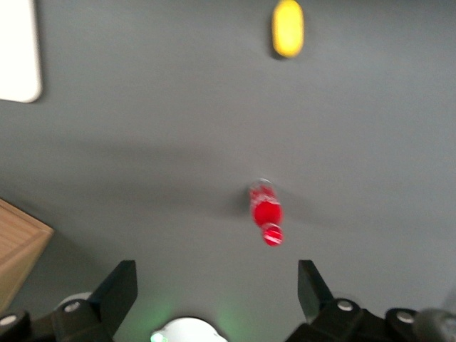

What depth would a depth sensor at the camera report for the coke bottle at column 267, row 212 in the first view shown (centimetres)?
44.5 centimetres
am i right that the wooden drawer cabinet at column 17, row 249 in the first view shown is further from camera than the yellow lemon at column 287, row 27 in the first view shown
yep
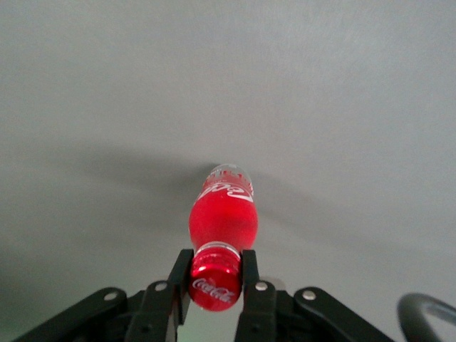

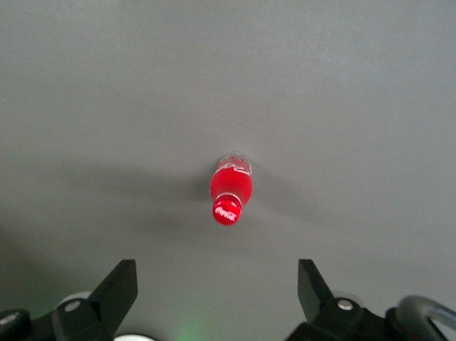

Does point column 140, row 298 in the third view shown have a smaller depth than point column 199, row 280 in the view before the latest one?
nope
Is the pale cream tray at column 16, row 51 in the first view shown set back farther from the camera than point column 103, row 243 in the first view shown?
nope
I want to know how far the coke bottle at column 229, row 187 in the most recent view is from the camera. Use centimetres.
28.6 centimetres
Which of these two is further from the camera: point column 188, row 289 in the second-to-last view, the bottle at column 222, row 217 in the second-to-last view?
the bottle at column 222, row 217 in the second-to-last view
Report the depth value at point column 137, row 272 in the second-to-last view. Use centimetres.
39.9 centimetres
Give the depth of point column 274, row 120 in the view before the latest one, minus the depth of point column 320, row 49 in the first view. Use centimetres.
-14.8 centimetres
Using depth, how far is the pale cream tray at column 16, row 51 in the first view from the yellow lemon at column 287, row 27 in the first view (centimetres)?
46.6 centimetres
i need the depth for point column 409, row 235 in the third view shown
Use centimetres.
45.3 centimetres
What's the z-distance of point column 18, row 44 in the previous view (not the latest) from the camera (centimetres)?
31.4 centimetres
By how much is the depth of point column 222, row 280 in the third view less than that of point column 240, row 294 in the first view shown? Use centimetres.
16.9 centimetres
